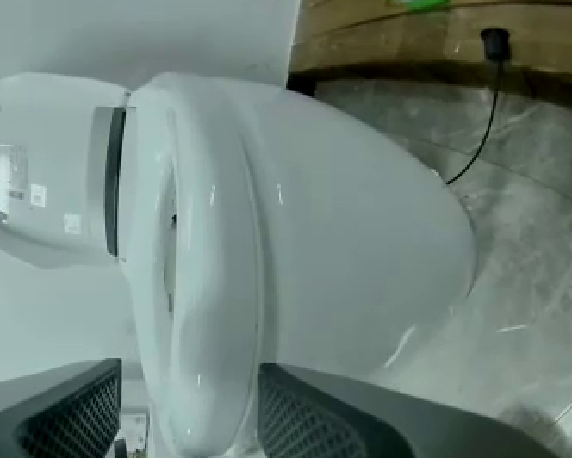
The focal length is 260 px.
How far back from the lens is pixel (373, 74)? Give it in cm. 51.6 cm
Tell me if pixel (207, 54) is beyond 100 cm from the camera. No
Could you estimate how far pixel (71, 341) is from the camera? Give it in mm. 710 mm
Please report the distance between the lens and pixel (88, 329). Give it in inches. 28.5 in
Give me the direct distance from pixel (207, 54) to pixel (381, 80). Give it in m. 0.401 m
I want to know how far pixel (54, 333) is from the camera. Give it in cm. 66.0 cm
